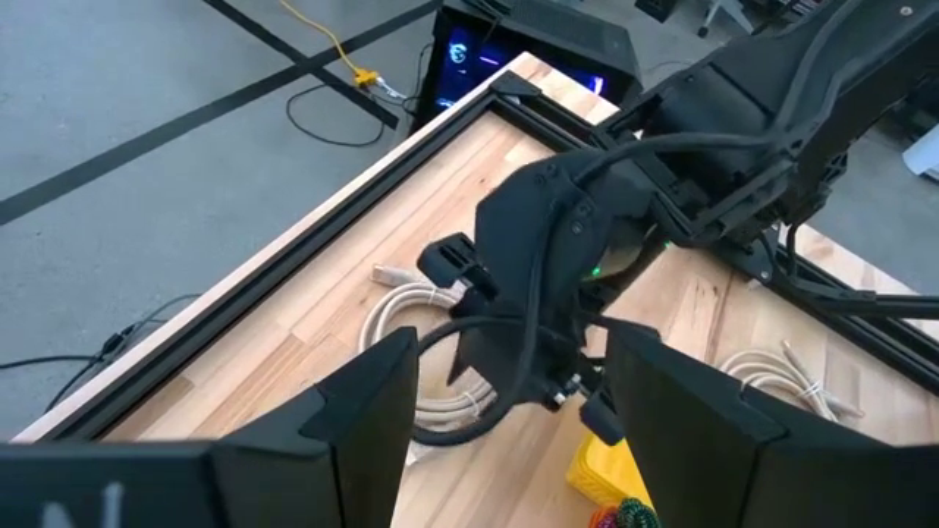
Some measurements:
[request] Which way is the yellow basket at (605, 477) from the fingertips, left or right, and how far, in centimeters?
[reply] 9 centimeters right.
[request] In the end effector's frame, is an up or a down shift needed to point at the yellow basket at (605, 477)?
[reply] Down.
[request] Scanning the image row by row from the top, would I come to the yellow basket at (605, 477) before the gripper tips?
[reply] No.
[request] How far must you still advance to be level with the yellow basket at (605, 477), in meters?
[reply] 0.19 meters.
